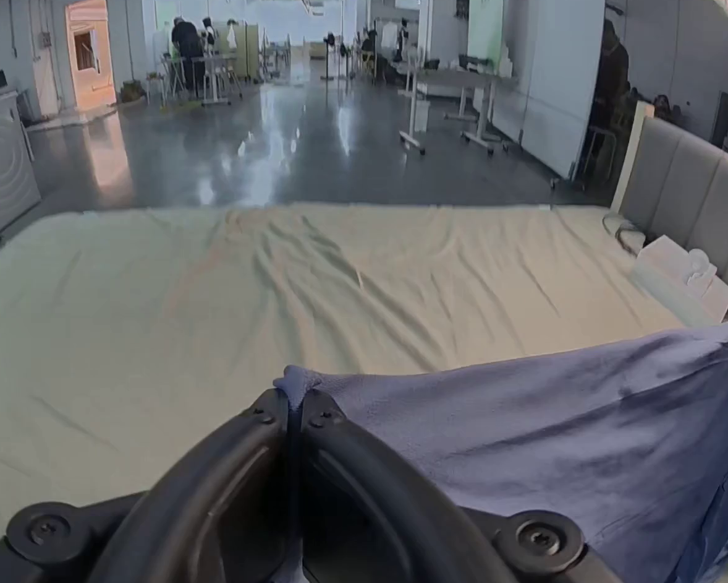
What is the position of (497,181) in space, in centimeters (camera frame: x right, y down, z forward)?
(106.2, -81.2, 253.4)

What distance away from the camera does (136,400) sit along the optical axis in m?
0.412

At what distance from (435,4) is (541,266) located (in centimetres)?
570.9

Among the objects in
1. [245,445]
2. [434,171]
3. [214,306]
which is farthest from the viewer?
[434,171]

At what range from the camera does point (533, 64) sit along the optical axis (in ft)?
9.123

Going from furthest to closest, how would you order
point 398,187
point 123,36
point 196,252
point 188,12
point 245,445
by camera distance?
point 188,12
point 123,36
point 398,187
point 196,252
point 245,445

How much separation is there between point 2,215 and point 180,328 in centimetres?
225.5

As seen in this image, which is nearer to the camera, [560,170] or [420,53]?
[560,170]

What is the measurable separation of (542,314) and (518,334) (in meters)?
0.090

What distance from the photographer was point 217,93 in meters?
4.645

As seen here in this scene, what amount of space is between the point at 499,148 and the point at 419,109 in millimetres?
965

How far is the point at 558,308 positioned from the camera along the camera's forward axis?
25.65 inches

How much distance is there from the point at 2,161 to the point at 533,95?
451.9 centimetres

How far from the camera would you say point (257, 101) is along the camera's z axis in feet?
14.639

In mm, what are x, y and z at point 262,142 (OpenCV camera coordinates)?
(-924, -1381, 2965)

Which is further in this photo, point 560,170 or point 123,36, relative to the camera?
point 123,36

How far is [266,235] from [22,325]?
57.3 cm

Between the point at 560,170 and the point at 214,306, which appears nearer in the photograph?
the point at 214,306

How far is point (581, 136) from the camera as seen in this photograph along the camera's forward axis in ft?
7.583

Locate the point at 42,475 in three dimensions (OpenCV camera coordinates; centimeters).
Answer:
(-39.3, 26.3, 28.4)

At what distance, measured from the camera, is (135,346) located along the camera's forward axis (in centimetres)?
48.2

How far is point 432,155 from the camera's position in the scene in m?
2.910

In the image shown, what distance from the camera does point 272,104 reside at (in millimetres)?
4281
